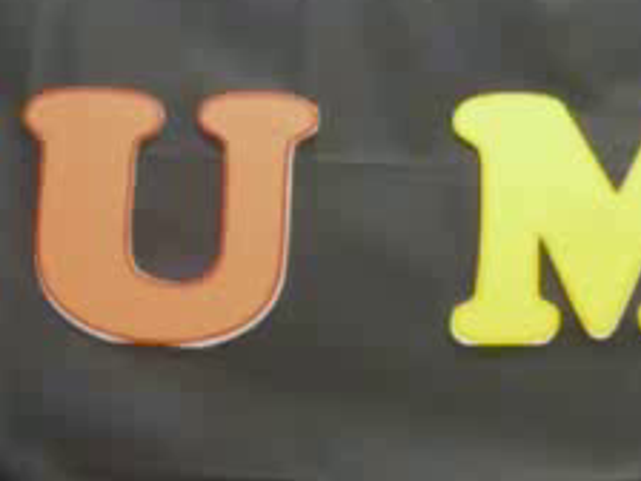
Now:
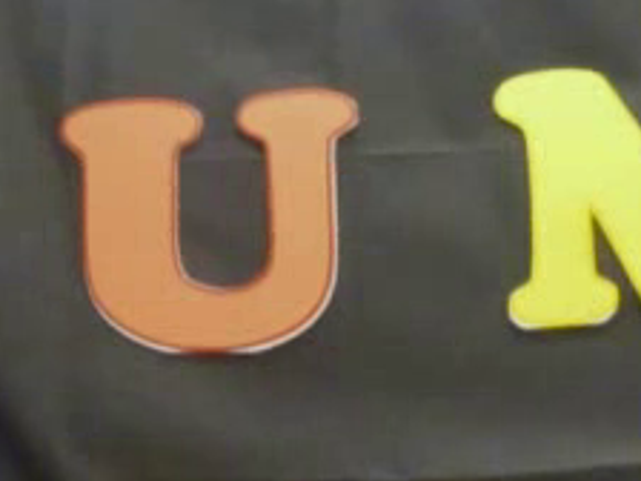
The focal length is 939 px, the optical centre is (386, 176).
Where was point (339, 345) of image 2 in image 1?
[280, 346]
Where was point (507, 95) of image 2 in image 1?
[467, 114]
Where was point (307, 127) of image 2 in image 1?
[268, 130]
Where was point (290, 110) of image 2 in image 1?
[252, 111]
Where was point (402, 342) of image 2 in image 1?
[342, 348]
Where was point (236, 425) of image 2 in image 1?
[171, 417]
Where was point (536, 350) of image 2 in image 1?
[474, 366]
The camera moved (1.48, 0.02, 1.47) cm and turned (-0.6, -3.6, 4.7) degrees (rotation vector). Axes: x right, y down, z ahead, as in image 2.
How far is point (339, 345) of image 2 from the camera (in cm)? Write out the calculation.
Match in image 1: (280, 346)
Lens distortion: too large to triangulate
Depth by eye ~ 94.4 cm
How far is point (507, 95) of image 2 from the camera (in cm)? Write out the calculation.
Match in image 1: (467, 114)
Lens distortion: too large to triangulate
Depth by eye ~ 98.4 cm
